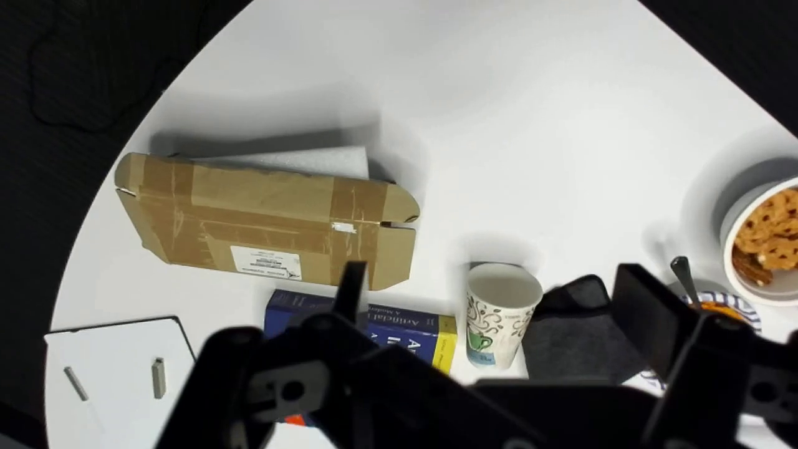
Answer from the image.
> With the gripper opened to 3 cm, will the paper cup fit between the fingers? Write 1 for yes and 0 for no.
0
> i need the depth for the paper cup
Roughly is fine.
Roughly 52 cm.
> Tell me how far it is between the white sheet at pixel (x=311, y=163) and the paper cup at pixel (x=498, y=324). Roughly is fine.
27 cm
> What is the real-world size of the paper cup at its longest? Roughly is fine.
Looks like 13 cm.
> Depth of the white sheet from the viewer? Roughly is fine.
The depth is 46 cm.
